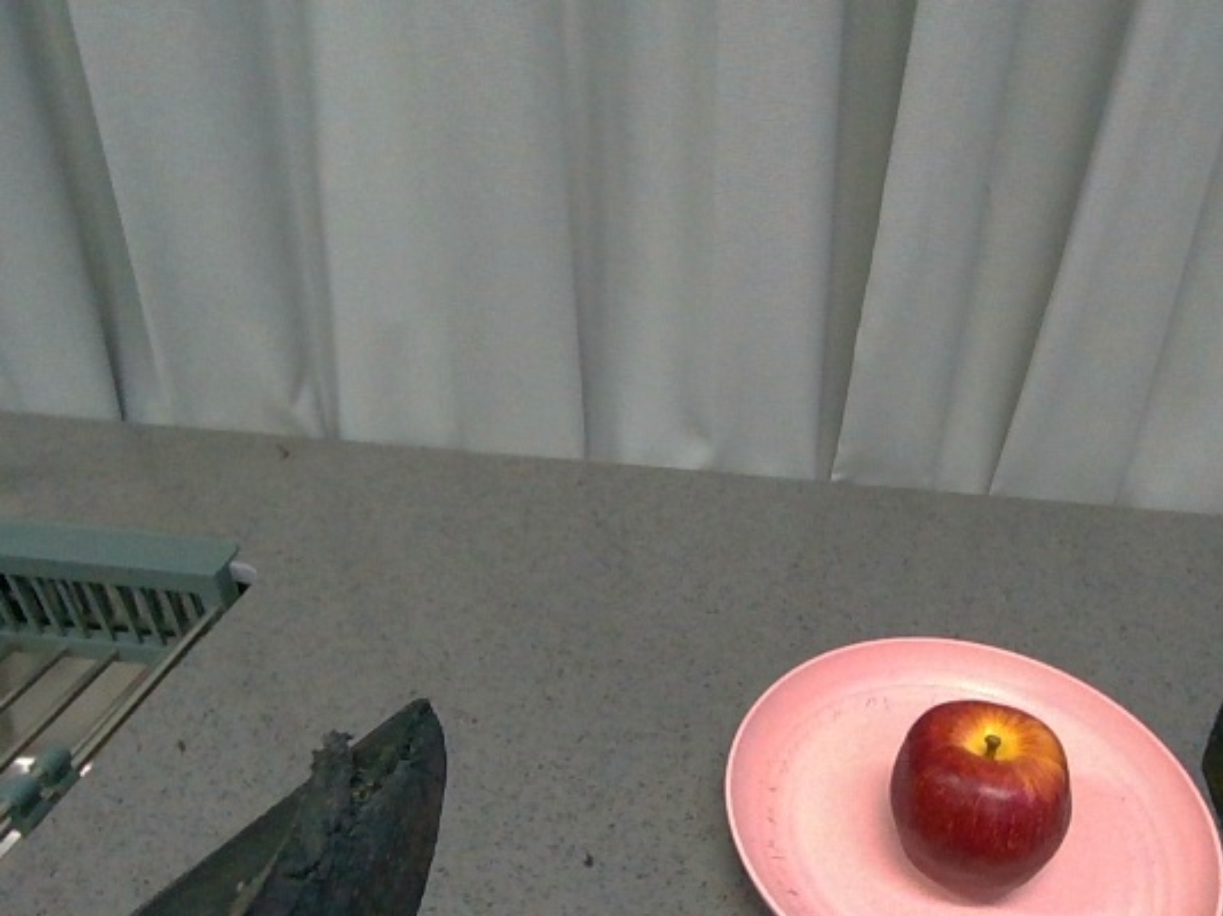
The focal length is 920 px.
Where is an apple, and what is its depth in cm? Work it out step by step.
Pixel: (979, 777)
Edge pixels: (936, 883), (1022, 711)
Size in pixels = √((1022 - 936)² + (883 - 711)²) = 192 px
Actual size ≈ 8.4 cm
Depth = focal length · actual size / size in pixels = 920 · 8.4 / 192 = 40.2 cm
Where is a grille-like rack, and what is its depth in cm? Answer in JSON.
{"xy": [104, 607], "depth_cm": 60.8}
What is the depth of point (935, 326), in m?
0.659
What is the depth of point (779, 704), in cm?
48.0
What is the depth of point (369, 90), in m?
0.608
